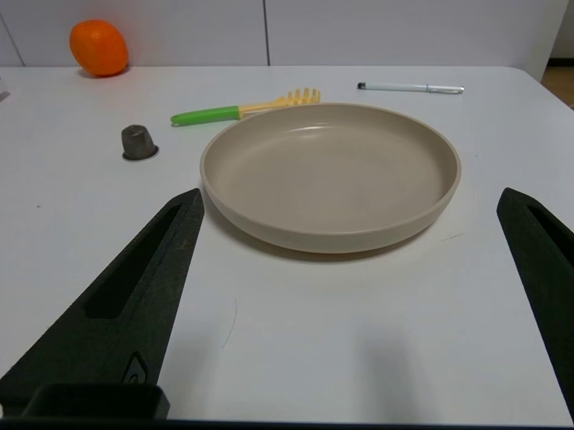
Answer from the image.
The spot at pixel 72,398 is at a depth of 2.5 inches.
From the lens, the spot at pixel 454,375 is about 7.8 inches away.
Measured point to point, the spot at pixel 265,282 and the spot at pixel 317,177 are 5.0 inches apart.
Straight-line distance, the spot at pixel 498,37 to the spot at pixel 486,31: 0.9 inches.
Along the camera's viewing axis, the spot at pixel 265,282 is 10.2 inches out.
